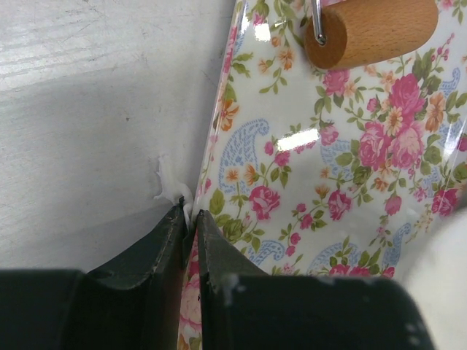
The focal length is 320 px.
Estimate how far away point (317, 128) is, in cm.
16.7
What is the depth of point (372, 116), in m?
0.180
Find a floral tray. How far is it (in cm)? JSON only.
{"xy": [346, 149], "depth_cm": 17.8}
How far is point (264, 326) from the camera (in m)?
0.030
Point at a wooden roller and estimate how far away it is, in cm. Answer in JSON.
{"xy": [376, 29], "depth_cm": 13.6}
